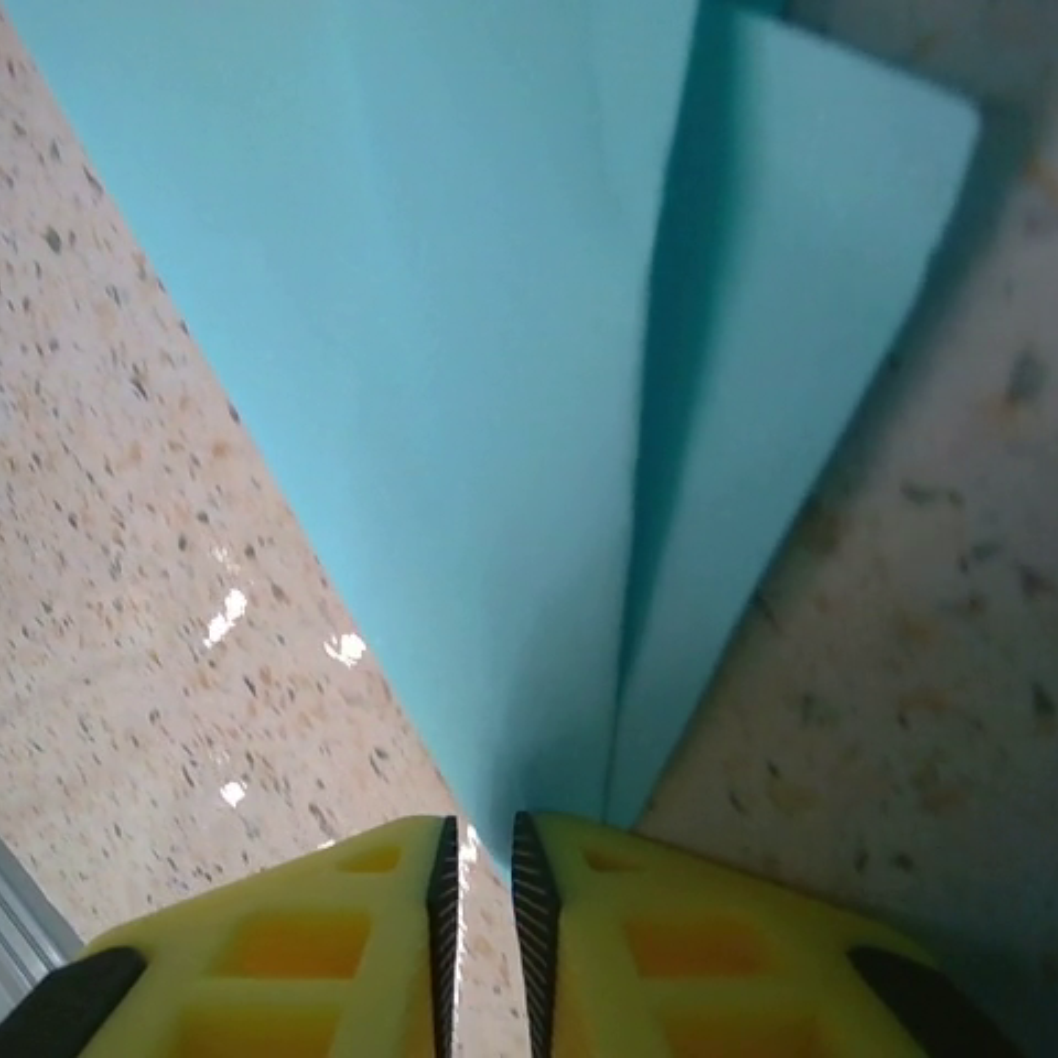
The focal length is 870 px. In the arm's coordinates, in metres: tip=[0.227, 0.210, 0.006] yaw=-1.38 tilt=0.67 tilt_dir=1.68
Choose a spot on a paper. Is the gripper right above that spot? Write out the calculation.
Paper: at (391, 203)
Where the gripper would land: (506, 844)
Error right in the picture ≈ -0.011 m
Error up in the picture ≈ 0.066 m
Picture right, in the arm's axes = (cos(yaw), sin(yaw)) = (cos(-1.38), sin(-1.38)) = (0.190, -0.982)
Picture up, in the arm's axes = (-sin(yaw), cos(yaw)) = (0.982, 0.190)
Move = error right × picture right + error up × picture up = -0.011 × (0.190, -0.982) + 0.066 × (0.982, 0.190) = (0.063, 0.023) m
New position = tip + move = (0.227, 0.210) + (0.063, 0.023) = (0.290, 0.233) m
Distance to move = √(0.063² + 0.023²) = 0.067 m
Lined up (within 0.02 m)? 0.067 ≥ 0.02, so no
